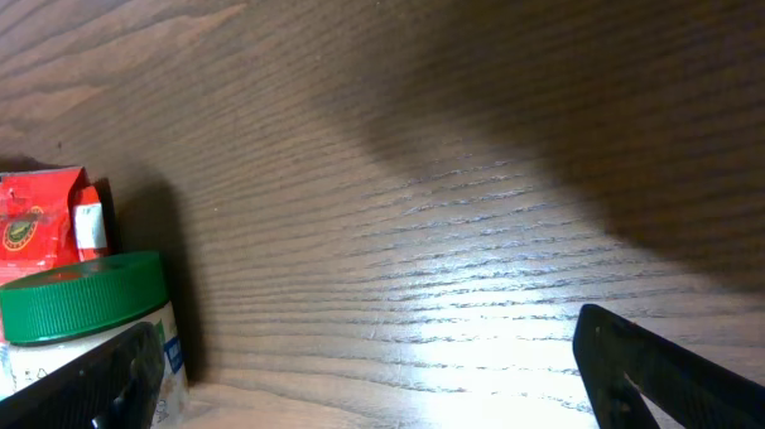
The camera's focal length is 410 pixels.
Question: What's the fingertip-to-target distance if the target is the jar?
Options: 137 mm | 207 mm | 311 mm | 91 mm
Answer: 137 mm

